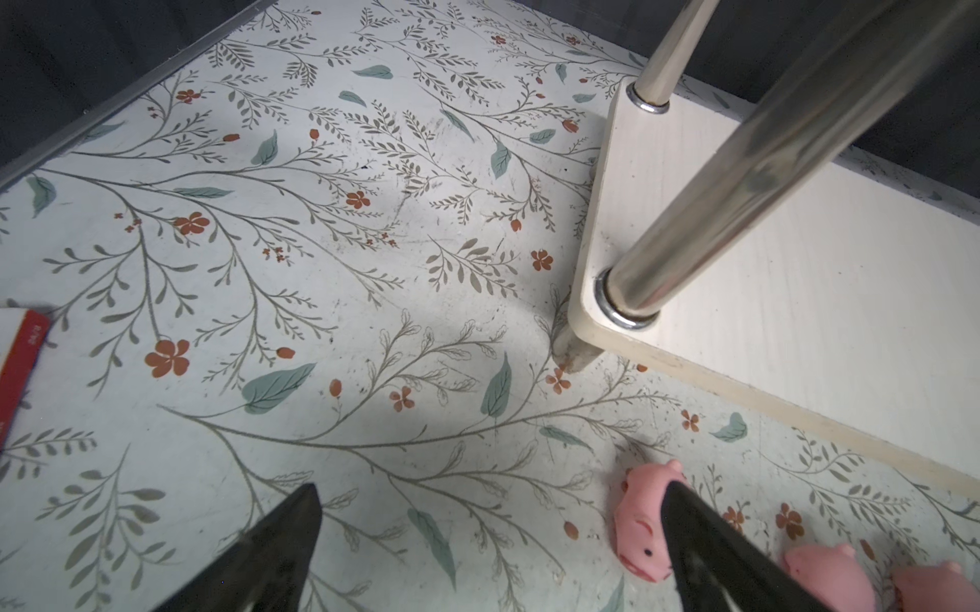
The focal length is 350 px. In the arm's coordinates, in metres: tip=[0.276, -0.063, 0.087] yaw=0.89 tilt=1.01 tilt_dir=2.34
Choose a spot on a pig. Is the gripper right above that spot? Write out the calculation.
Pig: at (641, 544)
Where the gripper would land: (454, 512)
Offset right in the image ~ 0.079 m
Offset up in the image ~ -0.012 m
Image right, in the arm's axes = (cos(yaw), sin(yaw)) = (cos(0.89), sin(0.89)) = (0.629, 0.777)
Image up, in the arm's axes = (-sin(yaw), cos(yaw)) = (-0.777, 0.629)
Move = offset right * image right + offset up * image up = 0.079 * (0.629, 0.777) + (-0.012) * (-0.777, 0.629) = (0.059, 0.054) m
Goal = tip + move = (0.276, -0.063) + (0.059, 0.054) = (0.335, -0.009) m
Distance to move = sqrt(0.059**2 + 0.054**2) = 0.080 m
Lined up (within 0.02 m)? 0.080 >= 0.02, so no
